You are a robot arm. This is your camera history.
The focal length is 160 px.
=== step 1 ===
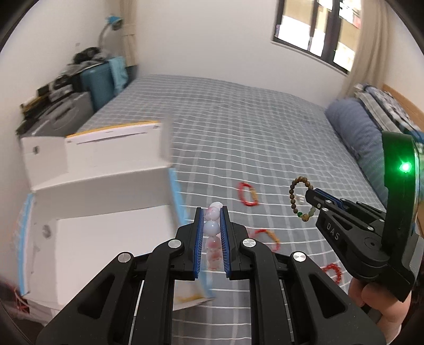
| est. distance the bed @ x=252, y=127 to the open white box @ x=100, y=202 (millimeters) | 659 |
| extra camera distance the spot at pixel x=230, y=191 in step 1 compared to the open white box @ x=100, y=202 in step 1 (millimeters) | 133 |
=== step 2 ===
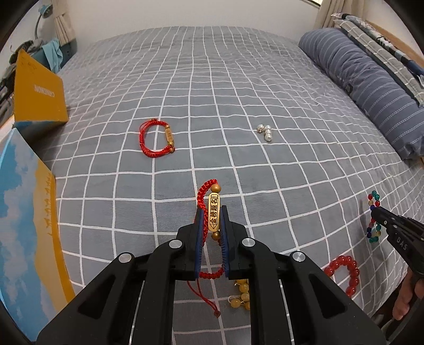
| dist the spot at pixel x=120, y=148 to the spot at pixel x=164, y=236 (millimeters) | 141 |
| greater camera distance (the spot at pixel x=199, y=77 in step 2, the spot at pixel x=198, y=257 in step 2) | spot at pixel x=199, y=77 in step 2 |
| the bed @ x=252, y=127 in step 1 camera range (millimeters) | 713 |
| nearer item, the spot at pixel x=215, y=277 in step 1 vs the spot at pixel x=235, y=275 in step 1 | spot at pixel x=235, y=275 in step 1 |
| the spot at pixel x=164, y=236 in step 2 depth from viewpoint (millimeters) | 152 |
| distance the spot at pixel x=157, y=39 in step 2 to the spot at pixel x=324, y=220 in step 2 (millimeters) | 915 |
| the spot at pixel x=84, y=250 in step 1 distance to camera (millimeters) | 244 |
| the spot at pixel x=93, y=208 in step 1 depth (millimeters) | 292 |
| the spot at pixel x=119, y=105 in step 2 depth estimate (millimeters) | 273 |
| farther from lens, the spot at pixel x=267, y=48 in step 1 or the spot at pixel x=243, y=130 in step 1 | spot at pixel x=267, y=48 in step 1 |
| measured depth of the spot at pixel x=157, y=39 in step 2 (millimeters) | 560 |
